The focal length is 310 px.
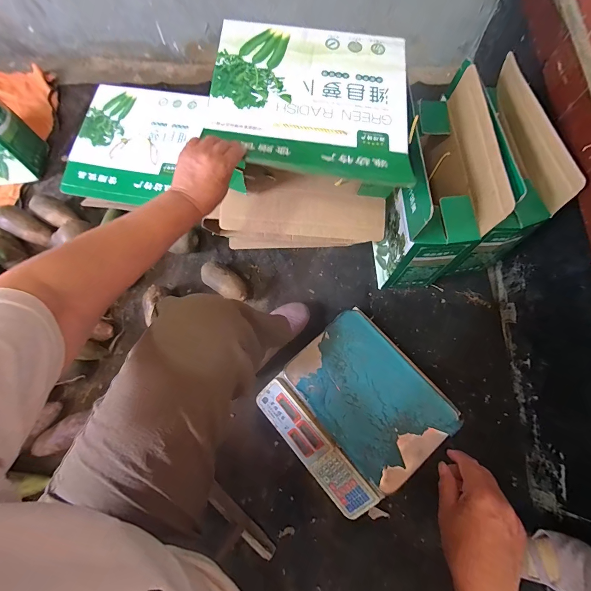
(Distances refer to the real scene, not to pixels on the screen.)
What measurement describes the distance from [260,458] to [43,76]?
1.381m

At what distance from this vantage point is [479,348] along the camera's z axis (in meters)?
0.775

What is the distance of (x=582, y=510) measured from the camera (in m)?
0.548

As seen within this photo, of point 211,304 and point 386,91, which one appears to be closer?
point 211,304

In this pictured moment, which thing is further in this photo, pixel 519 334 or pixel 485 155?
pixel 519 334

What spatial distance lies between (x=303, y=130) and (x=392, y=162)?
0.527ft

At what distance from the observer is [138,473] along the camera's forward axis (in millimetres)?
329

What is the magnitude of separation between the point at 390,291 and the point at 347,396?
0.320m

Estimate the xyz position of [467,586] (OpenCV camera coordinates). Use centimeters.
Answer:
(15.1, 25.5, 27.5)

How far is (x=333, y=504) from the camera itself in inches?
25.91

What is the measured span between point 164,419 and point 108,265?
166 millimetres

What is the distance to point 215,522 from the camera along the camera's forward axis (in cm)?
61.5

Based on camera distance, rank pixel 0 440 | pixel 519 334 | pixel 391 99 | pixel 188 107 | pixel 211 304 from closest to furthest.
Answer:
pixel 0 440 → pixel 211 304 → pixel 391 99 → pixel 519 334 → pixel 188 107

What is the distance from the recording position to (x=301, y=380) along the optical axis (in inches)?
26.89

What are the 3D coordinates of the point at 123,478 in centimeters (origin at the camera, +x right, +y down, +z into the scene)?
(-18.0, 19.2, 32.8)

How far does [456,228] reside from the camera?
605mm

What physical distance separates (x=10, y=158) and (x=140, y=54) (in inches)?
21.95

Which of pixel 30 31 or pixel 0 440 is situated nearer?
pixel 0 440

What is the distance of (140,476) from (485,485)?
35.7 centimetres

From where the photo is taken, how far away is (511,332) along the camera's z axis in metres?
0.759

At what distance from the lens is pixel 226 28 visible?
0.567 metres

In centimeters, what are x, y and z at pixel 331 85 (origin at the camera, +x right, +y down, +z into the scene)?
(6.4, -37.2, 55.6)

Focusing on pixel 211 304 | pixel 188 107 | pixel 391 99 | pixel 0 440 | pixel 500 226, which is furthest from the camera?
pixel 188 107
